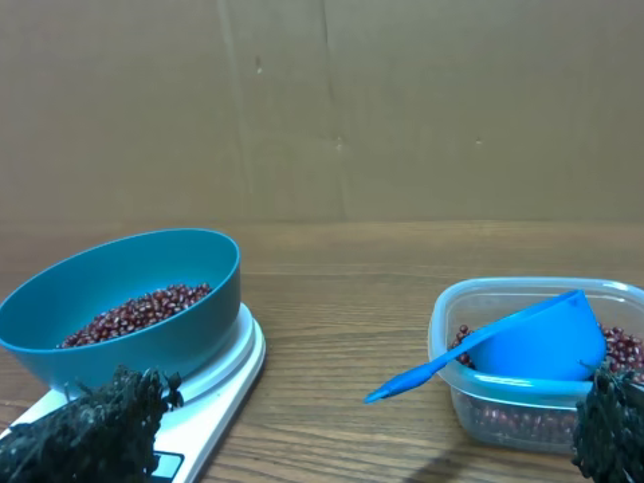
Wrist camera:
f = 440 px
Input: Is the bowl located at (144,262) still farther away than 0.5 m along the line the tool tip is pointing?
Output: nope
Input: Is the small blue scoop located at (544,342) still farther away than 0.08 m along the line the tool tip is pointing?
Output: yep
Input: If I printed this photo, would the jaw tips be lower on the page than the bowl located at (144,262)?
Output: yep
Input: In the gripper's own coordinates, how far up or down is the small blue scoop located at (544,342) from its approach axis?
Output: 0.087 m down
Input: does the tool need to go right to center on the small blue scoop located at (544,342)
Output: yep
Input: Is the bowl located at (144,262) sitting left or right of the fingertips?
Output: left
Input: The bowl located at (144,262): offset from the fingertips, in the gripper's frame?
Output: 0.218 m left, then 0.114 m down, then 0.282 m forward
